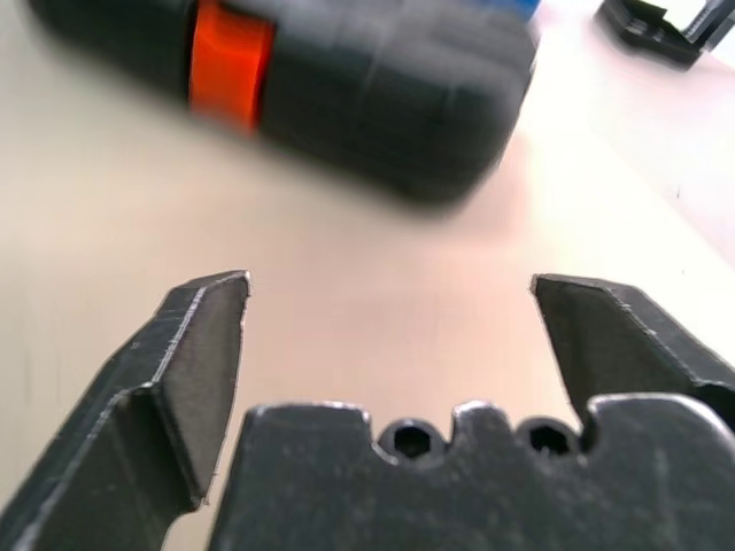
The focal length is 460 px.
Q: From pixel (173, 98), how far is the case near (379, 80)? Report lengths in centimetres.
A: roughly 9.4 centimeters
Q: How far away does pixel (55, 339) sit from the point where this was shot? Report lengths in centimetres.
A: The camera is 12.8 centimeters from pixel (55, 339).
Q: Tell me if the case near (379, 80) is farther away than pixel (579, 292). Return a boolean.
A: true
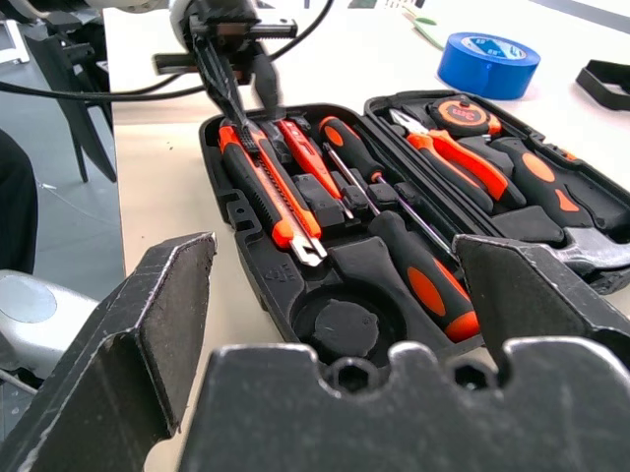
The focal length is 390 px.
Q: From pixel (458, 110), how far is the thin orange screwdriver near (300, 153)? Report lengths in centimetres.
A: roughly 17.6 centimeters
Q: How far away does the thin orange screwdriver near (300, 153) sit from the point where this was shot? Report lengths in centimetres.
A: The camera is 29.8 centimeters from the thin orange screwdriver near (300, 153).
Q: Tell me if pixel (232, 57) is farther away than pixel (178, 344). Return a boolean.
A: true
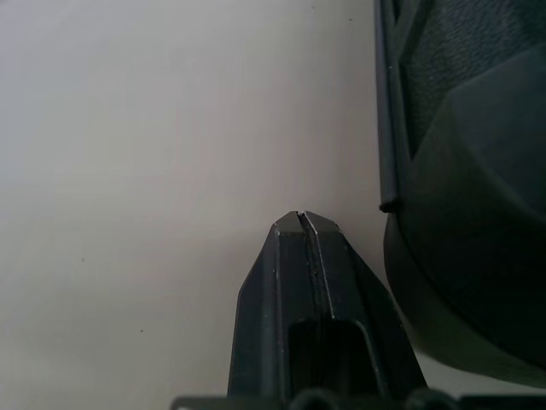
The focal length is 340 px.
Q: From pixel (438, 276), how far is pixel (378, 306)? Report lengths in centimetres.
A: roughly 1.3 centimeters
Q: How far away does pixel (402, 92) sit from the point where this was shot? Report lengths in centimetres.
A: The camera is 7.8 centimeters from pixel (402, 92).
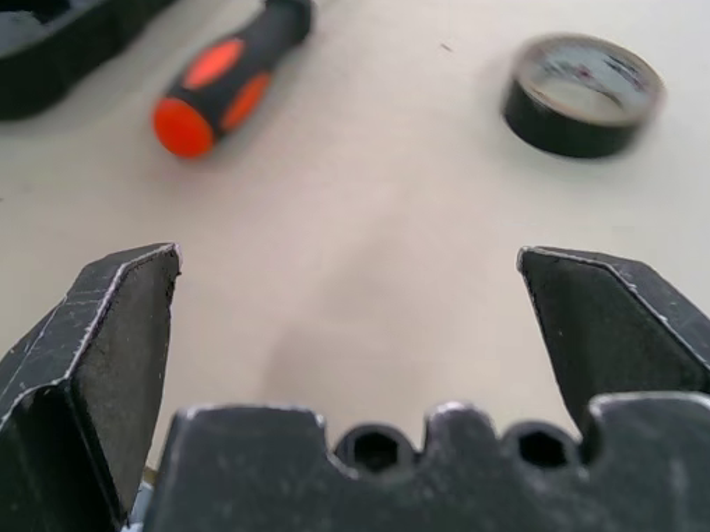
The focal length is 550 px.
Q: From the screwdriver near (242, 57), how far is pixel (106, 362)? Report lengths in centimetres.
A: roughly 14.4 centimeters
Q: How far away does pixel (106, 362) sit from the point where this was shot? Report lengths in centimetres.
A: The camera is 6.5 centimeters from pixel (106, 362).
